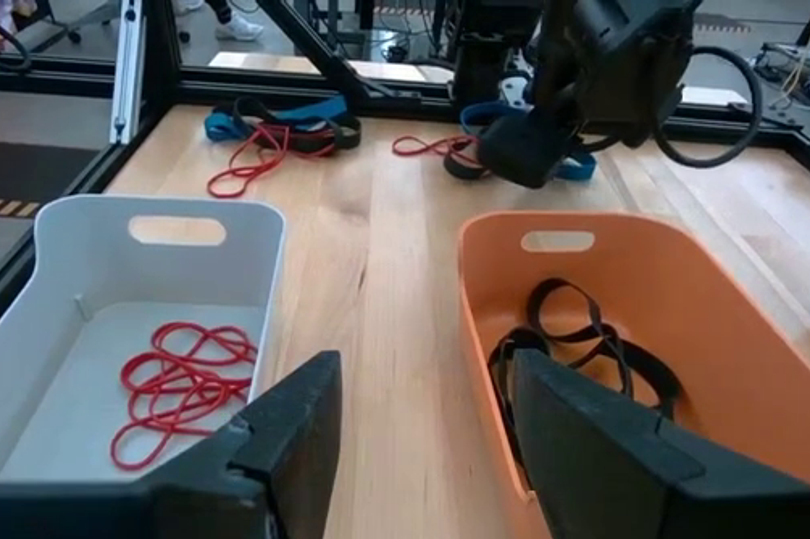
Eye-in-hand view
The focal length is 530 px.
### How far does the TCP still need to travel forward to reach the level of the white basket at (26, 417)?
5 inches.

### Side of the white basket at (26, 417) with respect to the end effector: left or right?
Left!

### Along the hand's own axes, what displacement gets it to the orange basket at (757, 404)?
The gripper should go 7 inches right, 3 inches down and 5 inches forward.

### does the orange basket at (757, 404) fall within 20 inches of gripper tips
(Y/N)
Y.

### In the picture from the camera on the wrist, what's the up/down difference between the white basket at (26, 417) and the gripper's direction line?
Shift 4 inches down to line up.

